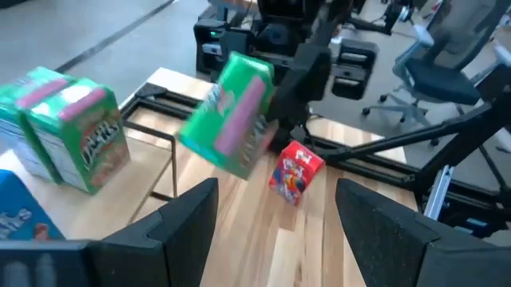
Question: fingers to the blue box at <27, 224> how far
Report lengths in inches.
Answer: 9.6

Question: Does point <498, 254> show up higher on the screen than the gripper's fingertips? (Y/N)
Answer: N

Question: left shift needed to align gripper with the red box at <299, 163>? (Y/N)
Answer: N

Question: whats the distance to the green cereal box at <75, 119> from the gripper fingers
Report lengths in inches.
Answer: 9.5

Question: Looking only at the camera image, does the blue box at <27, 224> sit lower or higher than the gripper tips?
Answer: lower

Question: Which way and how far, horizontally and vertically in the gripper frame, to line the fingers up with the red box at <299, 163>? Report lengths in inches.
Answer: right 2.6, down 5.5

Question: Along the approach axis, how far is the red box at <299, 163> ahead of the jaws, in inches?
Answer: 13.5

